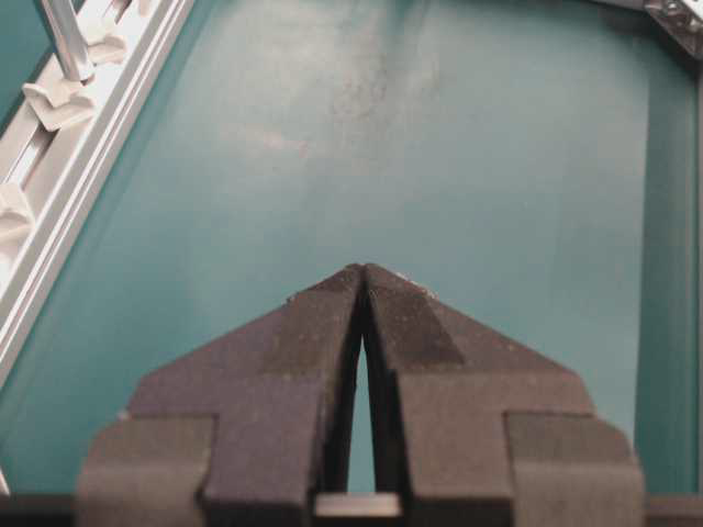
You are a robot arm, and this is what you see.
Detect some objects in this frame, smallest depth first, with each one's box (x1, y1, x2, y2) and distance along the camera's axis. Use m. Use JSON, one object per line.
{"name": "silver metal rod", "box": [34, 0, 94, 81], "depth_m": 0.234}
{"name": "silver metal rail", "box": [0, 0, 194, 388], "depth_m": 0.243}

